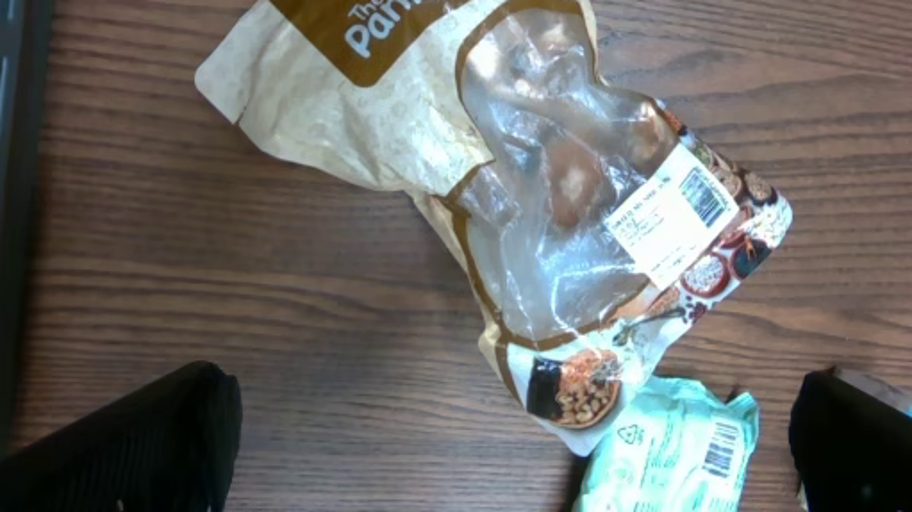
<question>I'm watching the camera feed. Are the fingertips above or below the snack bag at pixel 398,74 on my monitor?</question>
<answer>below</answer>
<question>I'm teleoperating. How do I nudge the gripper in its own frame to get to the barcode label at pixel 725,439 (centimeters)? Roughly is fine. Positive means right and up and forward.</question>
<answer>+10, -15, +12</answer>
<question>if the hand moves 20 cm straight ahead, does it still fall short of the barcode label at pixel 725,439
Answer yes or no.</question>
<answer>no</answer>
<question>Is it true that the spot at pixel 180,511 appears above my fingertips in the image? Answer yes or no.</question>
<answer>no</answer>
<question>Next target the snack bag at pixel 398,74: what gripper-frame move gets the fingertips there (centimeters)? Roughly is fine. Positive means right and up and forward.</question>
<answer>-4, +2, +13</answer>
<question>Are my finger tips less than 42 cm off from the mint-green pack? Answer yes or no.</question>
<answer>yes</answer>
